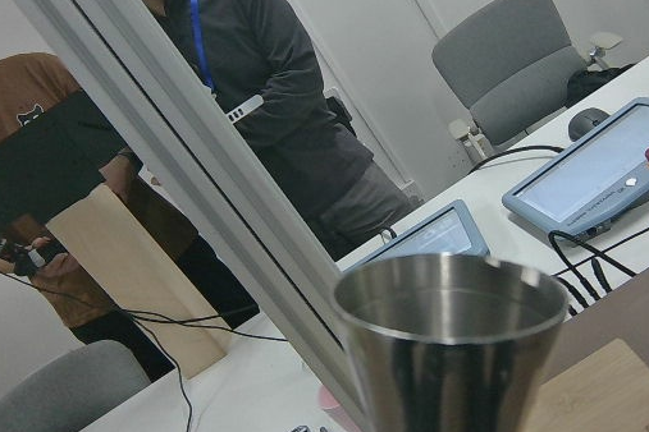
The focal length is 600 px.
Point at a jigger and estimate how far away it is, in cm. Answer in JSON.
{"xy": [448, 404], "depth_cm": 14.9}
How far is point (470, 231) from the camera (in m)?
0.94
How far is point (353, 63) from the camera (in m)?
2.34
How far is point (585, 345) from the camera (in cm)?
49.9
